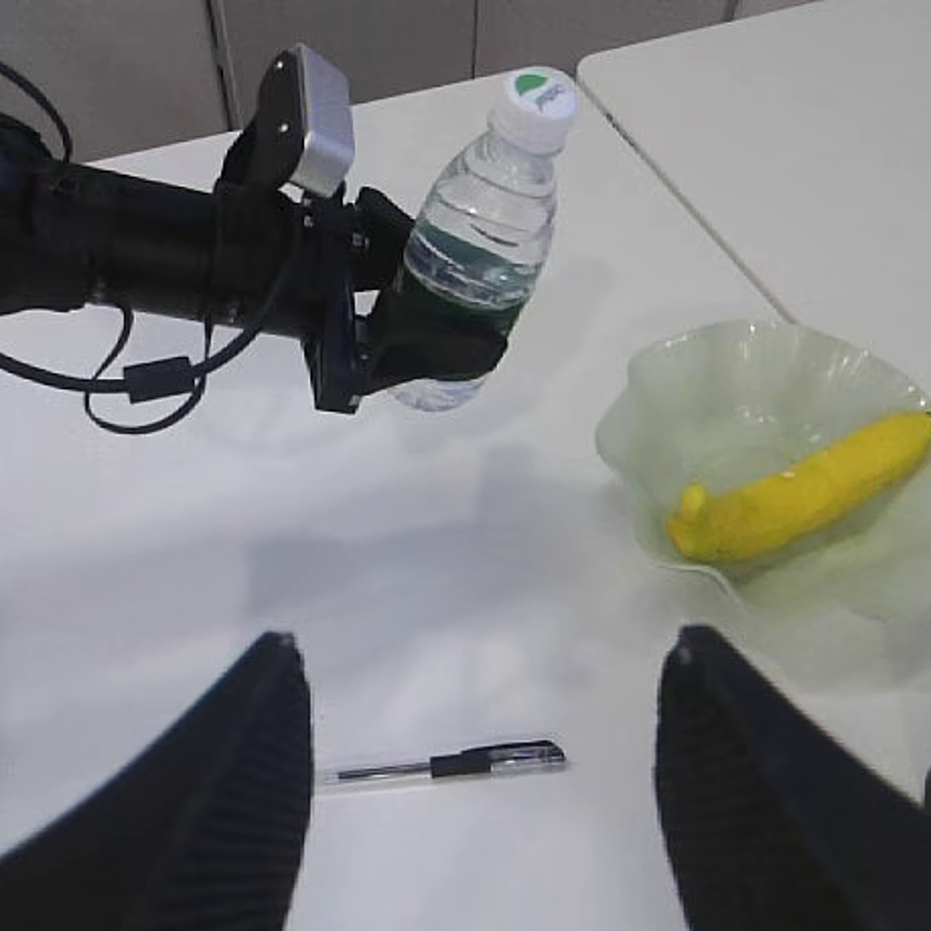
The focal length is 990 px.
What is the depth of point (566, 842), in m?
0.493
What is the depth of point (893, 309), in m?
0.749
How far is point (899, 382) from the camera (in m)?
0.633
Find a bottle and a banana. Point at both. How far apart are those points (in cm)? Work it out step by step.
Bottle: pixel (483, 228), depth ≈ 42.4 cm
Banana: pixel (737, 526), depth ≈ 56.5 cm
Gap across the image ≈ 19.9 cm
Depth gap = 56.5 − 42.4 = 14.1 cm
Total distance = √(gap across the image² + depth gap²) = √(19.9² + 14.1²) = 24.4 cm
